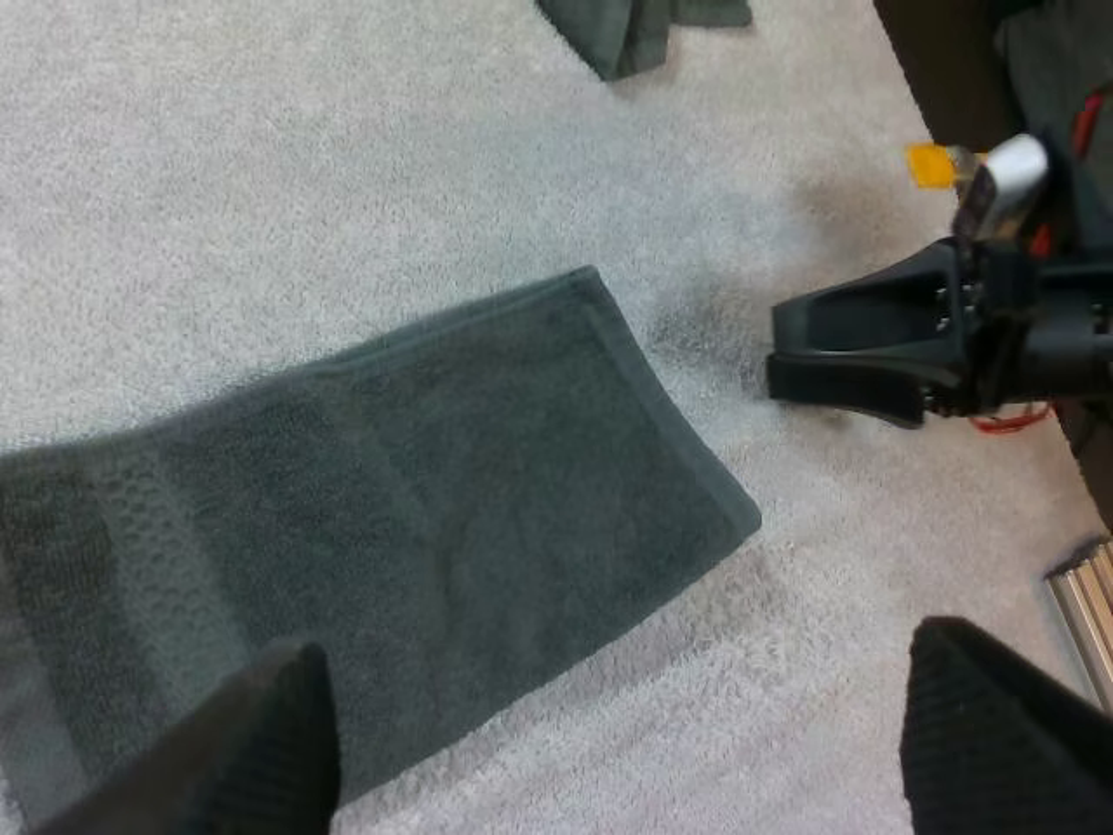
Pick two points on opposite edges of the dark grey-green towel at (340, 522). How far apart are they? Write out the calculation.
Physical span ~ 14.4 cm
Opposite edges: (291, 372), (420, 760)
Span in pixels = sqrt((420 - 291)**2 + (760 - 372)**2) = 409 px
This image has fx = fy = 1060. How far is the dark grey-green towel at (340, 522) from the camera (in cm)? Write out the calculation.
Distance from the camera = focal length * physical span / span in pixels = 1060 * 14.4 / 409 = 37.3 cm
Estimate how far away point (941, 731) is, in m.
0.093
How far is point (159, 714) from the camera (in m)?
0.325
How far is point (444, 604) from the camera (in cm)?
38.8
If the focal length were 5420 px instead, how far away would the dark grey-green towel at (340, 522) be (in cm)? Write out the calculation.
Distance from the camera = focal length * physical span / span in pixels = 5420 * 14.4 / 409 = 190.8 cm
